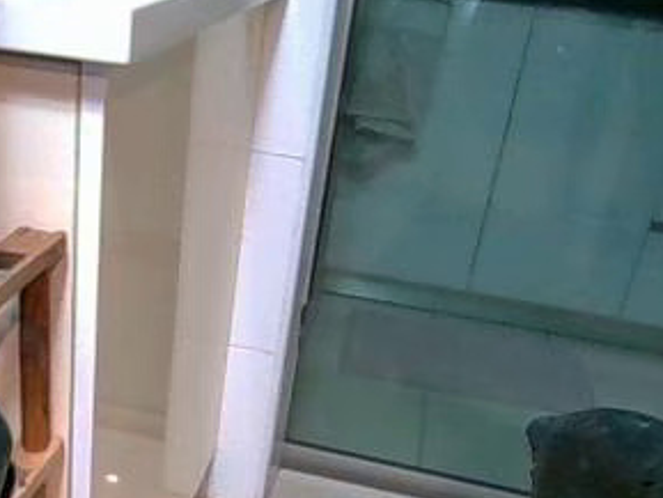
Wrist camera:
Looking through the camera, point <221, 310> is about 110 cm away.
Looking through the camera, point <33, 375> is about 68 cm away.
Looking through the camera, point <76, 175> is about 65 cm away.
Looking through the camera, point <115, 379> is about 76 cm away.
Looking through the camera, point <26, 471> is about 69 cm away.
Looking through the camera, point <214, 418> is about 119 cm away.
